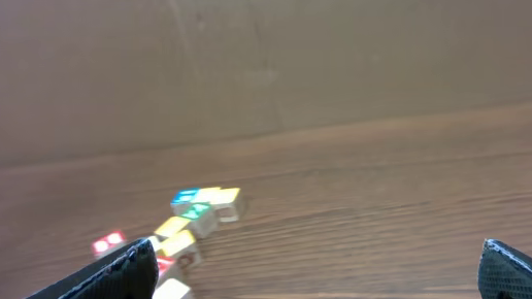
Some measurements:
Lengthwise, the pale wooden block at column 179, row 245 comes in at around 4 centimeters.
